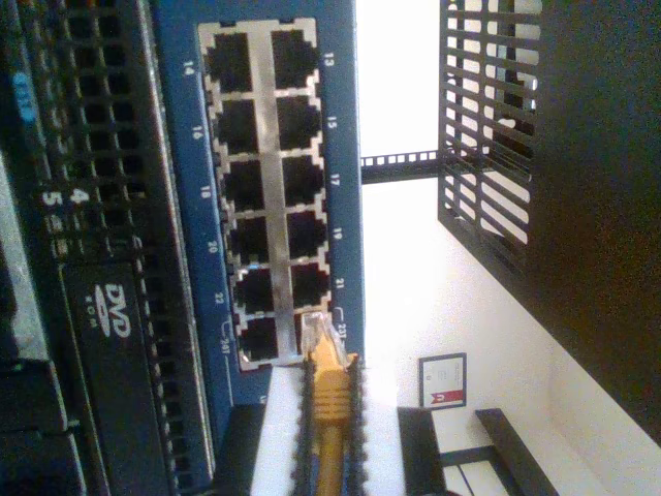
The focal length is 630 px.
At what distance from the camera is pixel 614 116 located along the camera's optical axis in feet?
1.041

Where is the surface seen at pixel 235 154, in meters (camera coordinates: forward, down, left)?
(0.148, -0.022, 0.024)

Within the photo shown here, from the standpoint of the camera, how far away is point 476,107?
0.513 metres

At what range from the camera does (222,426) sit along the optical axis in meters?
0.172

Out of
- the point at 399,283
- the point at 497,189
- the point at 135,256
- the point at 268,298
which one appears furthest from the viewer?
the point at 399,283

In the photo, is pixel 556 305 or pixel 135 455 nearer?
pixel 135 455

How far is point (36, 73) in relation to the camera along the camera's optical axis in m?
0.123

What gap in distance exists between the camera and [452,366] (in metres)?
4.642

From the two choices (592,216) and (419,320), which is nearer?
(592,216)

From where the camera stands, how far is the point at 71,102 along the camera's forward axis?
0.417ft

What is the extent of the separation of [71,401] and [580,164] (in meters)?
0.294

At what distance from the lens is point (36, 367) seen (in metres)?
0.145

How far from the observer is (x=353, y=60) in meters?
0.145

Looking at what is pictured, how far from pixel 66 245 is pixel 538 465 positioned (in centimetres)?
486.3

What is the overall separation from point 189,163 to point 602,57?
255mm

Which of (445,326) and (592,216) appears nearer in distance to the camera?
(592,216)

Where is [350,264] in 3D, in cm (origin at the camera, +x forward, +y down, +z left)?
(16.3, 0.5, -0.3)

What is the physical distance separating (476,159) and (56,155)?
436 millimetres

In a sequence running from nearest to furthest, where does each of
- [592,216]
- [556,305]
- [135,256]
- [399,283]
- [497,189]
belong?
[135,256] < [592,216] < [556,305] < [497,189] < [399,283]

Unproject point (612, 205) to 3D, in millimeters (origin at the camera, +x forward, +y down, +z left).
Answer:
(327, -21, -142)

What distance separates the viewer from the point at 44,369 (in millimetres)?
146

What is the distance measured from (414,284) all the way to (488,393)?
1.158 metres

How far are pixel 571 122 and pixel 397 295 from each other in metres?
3.968
